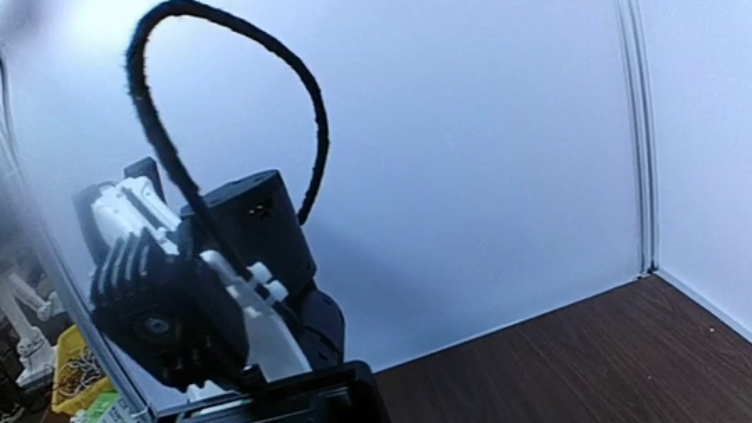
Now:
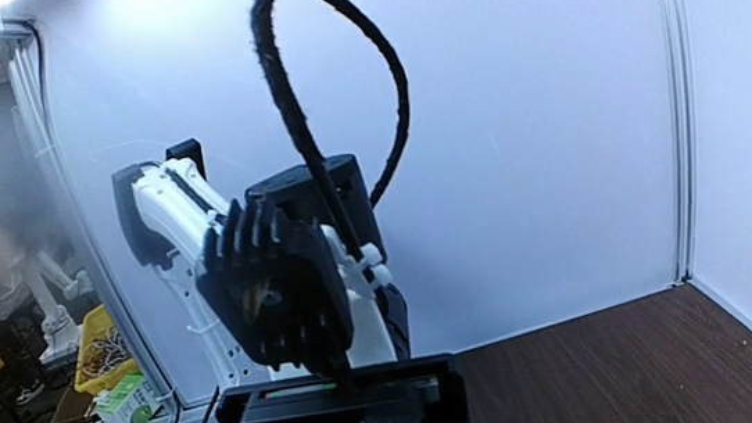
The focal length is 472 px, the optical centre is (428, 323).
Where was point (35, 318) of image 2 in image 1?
[11, 341]
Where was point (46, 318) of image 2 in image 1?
[21, 340]
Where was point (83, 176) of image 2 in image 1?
[49, 197]
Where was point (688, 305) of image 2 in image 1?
[655, 297]
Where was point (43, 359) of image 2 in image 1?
[20, 382]
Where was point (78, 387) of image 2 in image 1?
[55, 408]
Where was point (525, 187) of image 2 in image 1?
[484, 188]
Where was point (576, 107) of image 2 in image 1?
[532, 106]
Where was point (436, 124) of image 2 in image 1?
[392, 129]
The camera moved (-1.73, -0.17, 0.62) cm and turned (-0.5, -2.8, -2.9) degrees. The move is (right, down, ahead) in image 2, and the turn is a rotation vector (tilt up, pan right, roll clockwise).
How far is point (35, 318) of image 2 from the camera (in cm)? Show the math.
Same point in image 1: (11, 341)
Lens distortion: too large to triangulate
Depth ≈ 257.8 cm
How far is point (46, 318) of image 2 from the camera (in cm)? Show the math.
Same point in image 1: (21, 340)
Lens distortion: too large to triangulate
Depth ≈ 104.8 cm
